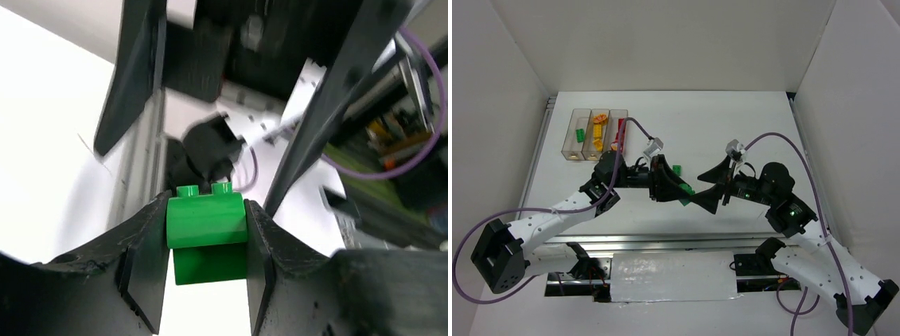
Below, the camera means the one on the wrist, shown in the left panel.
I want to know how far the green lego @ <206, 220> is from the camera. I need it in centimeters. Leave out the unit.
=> 12.6
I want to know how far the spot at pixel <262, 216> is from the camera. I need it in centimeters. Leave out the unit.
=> 11.6
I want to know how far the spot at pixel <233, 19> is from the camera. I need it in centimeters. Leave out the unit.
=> 18.2
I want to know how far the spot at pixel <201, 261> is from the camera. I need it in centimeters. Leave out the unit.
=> 13.2
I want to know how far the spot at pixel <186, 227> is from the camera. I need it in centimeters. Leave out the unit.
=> 12.4
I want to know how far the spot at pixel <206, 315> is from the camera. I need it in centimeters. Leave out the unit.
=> 43.7
